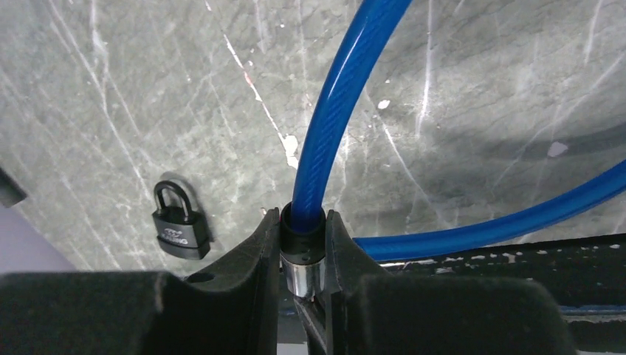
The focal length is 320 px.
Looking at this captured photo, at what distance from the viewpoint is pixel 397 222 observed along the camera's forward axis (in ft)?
0.851

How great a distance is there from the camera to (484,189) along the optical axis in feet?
0.717

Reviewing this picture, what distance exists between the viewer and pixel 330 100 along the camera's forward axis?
0.329ft

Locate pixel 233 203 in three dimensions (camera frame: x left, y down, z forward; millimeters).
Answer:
(83, 26, 312)

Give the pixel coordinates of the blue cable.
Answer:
(340, 97)

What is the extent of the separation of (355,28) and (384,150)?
0.471 feet

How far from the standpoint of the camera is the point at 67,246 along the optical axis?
0.501m

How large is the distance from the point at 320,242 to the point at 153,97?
8.57 inches

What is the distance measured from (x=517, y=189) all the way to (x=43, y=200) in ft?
1.847

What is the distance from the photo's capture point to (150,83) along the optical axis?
263 millimetres

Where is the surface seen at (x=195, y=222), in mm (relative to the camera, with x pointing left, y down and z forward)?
(124, 48, 324)

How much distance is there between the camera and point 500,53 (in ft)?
0.566

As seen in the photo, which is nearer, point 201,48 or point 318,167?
point 318,167

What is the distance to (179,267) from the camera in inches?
16.48

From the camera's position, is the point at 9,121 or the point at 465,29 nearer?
the point at 465,29

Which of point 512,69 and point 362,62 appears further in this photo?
point 512,69

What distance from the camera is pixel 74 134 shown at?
33.6cm

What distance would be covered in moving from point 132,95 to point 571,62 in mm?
315
